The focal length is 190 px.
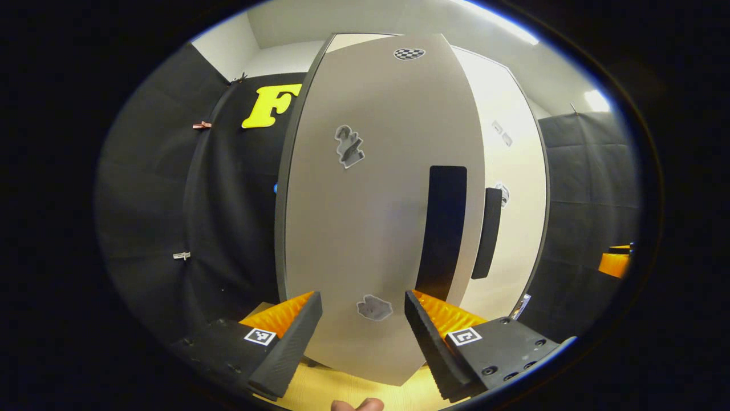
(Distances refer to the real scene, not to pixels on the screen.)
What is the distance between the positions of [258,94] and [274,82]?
132mm

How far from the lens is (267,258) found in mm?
706

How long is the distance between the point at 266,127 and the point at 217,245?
2.244ft

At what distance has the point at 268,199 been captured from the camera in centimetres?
71.5

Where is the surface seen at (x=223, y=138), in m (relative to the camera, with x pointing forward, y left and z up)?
(0.649, 0.707, 0.397)

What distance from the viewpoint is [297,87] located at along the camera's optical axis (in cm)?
74.3

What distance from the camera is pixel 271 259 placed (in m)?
0.711

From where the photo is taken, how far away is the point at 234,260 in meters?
0.665

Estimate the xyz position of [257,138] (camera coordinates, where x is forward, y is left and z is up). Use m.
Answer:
(0.703, 0.507, 0.376)

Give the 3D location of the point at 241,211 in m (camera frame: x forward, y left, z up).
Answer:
(0.683, 0.546, -0.017)

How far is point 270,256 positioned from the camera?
2.327 feet

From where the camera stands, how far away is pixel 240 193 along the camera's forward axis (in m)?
0.683

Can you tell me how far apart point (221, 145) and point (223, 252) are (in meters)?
0.589

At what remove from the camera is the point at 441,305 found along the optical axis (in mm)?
103

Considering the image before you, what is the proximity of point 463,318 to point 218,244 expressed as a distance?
0.941m

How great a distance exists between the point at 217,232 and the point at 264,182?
0.364 metres

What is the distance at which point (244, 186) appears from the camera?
2.259ft

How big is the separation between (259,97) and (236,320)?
4.582 feet
